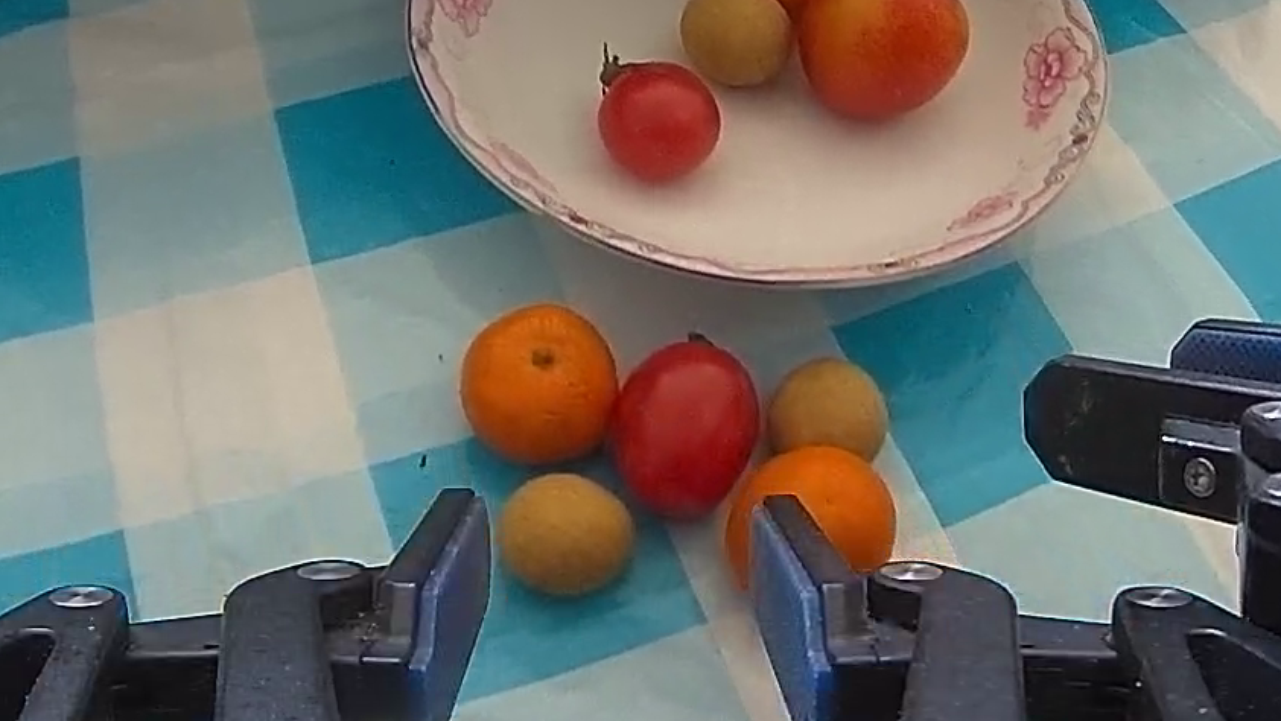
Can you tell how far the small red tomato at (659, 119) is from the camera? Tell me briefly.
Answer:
It's 27.0 cm away.
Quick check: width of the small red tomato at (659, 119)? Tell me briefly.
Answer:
Around 2.9 cm, I'd say.
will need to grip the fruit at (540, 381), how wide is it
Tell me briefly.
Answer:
Around 3.2 cm, I'd say.
